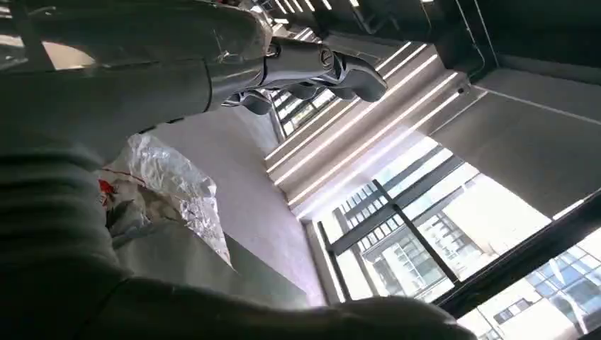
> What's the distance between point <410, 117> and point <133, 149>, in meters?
They're about 3.35 meters apart.
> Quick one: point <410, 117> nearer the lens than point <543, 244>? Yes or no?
No
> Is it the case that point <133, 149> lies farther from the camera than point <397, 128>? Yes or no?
No
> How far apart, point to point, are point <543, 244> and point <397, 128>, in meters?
They're about 1.76 meters apart.
